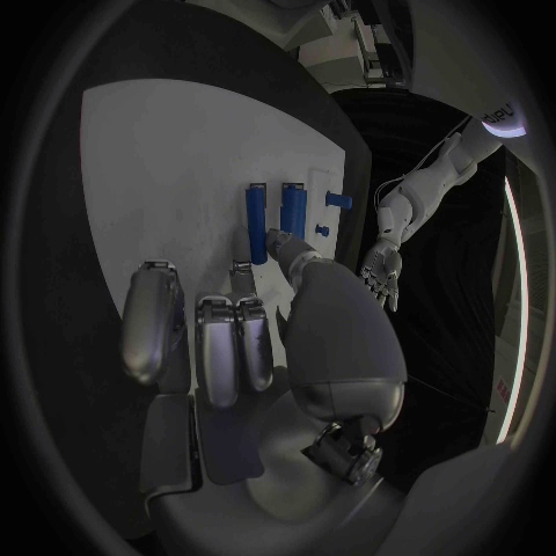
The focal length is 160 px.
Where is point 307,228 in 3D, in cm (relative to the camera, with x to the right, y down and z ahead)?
(4.9, -5.6, 21.7)

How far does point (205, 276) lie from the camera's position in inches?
5.14

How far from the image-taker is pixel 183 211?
0.334 ft

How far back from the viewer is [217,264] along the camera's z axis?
137 millimetres

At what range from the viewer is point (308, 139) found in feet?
0.587

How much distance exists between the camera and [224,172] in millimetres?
116

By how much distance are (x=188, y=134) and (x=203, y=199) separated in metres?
0.043

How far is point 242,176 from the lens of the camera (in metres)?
0.130

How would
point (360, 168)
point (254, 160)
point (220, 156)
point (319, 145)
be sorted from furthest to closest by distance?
point (360, 168), point (319, 145), point (254, 160), point (220, 156)

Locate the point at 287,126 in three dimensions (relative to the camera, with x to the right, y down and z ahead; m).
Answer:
(0.017, -0.139, 0.148)

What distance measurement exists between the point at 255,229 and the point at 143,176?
0.316 ft

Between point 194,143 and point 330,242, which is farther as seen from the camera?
point 330,242

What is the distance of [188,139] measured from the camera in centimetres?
8.7

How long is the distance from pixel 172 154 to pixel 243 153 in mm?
63

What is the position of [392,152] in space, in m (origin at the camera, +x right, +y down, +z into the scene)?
(0.818, -0.691, 0.761)

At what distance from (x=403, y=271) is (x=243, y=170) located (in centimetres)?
97.6

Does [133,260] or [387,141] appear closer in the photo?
[133,260]

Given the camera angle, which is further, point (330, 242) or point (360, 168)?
point (360, 168)

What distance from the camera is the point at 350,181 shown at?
328 millimetres

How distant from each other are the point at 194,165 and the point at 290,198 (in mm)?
93

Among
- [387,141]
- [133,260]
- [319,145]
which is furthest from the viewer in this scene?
[387,141]

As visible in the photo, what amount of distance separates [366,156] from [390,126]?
81.9 centimetres

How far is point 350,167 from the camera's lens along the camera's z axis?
310mm
